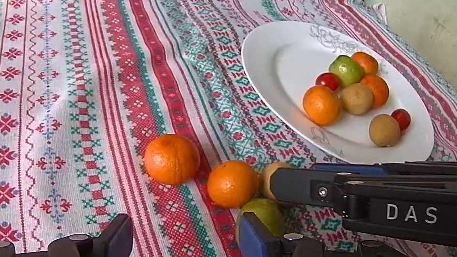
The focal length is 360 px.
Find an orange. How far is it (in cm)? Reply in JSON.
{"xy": [171, 158], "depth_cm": 20.8}
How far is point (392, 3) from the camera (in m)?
0.474
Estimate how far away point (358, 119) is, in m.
0.296
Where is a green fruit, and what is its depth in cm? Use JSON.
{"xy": [270, 210], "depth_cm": 19.5}
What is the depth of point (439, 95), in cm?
35.5
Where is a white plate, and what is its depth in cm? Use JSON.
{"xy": [283, 55], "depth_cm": 33.8}
